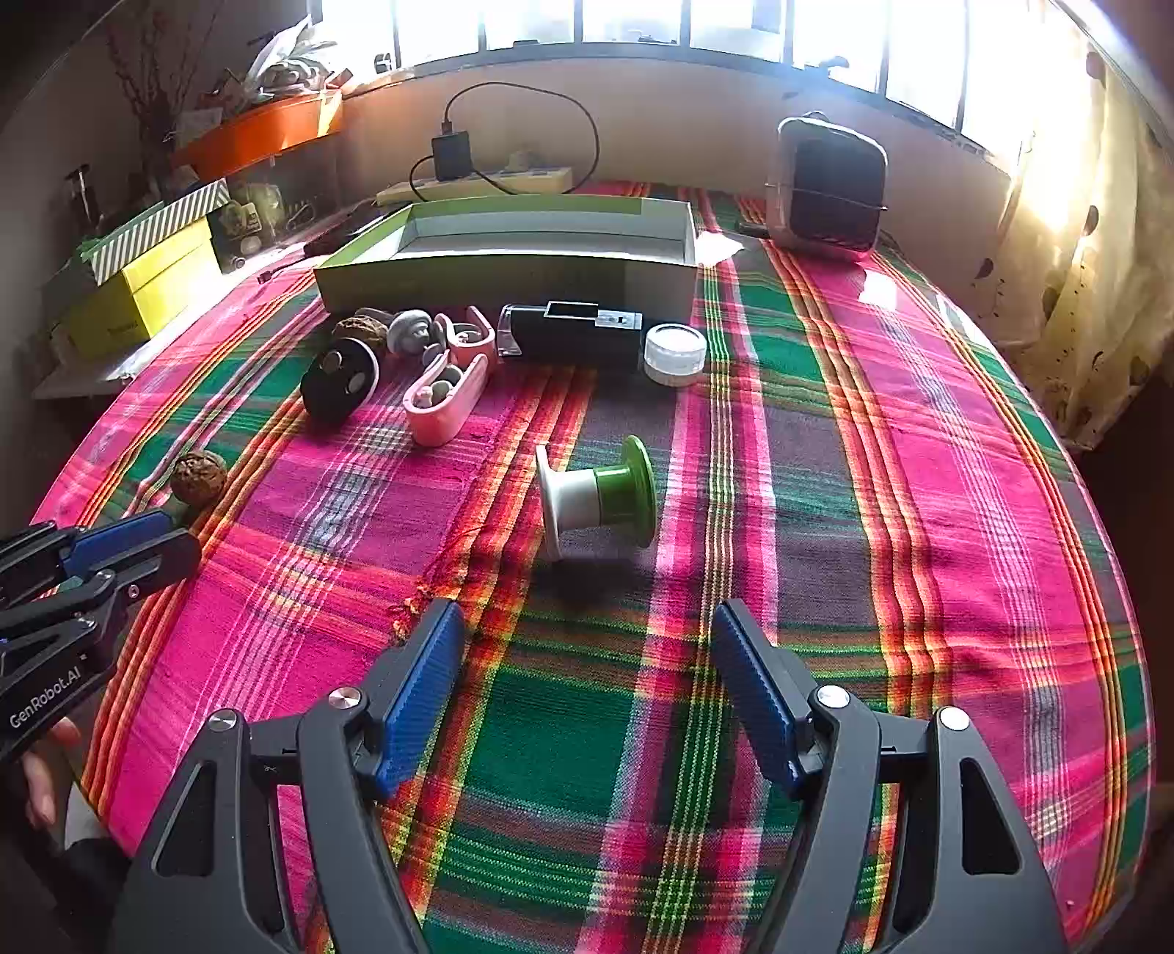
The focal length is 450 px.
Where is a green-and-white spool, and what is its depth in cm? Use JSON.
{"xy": [598, 494], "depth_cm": 12.2}
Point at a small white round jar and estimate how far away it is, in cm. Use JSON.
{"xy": [675, 354], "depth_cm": 18.3}
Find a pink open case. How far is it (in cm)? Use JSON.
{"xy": [443, 395], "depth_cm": 17.4}
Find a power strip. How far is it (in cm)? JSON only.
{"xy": [476, 184], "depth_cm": 44.6}
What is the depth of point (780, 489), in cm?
15.5
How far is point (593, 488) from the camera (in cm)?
12.2
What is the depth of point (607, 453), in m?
0.168
